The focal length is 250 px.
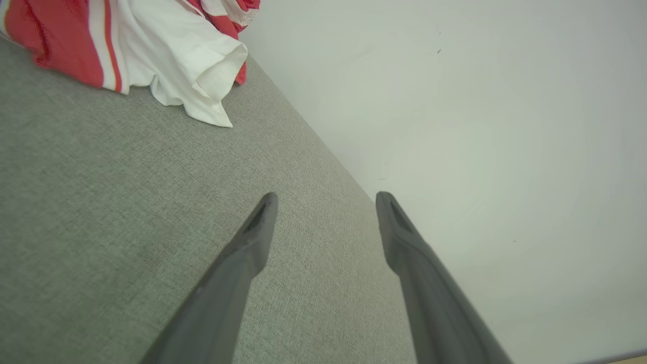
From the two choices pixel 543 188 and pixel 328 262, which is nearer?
pixel 328 262

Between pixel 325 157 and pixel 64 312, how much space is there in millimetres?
331

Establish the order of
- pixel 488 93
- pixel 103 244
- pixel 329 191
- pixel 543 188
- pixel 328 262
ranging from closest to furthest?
pixel 103 244
pixel 328 262
pixel 329 191
pixel 488 93
pixel 543 188

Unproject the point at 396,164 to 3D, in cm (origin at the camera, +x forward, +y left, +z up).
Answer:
(59.5, -17.9, 7.1)

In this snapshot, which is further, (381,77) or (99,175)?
(381,77)

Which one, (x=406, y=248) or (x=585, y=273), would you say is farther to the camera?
(x=585, y=273)

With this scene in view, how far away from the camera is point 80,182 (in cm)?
12.2

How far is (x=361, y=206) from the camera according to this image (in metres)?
0.401

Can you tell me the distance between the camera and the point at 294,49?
1.603 ft

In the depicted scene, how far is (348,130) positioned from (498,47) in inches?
12.84

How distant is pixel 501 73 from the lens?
1.525ft

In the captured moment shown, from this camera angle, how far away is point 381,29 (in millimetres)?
452

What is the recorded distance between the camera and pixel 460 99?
49.9cm

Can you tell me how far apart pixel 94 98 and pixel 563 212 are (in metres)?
0.901

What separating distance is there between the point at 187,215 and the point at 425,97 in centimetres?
51.0

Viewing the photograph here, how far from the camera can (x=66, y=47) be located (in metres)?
0.127

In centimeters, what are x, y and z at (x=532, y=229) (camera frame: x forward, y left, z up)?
(64.2, -57.1, -9.8)

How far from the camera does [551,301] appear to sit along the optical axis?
2.557 feet

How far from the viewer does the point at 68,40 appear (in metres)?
0.128

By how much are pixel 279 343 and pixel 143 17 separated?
23.6 centimetres

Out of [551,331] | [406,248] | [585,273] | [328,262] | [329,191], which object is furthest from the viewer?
[551,331]

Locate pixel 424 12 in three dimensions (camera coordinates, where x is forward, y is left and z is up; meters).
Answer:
(0.430, -0.185, 0.330)

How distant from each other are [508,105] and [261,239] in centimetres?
61.4
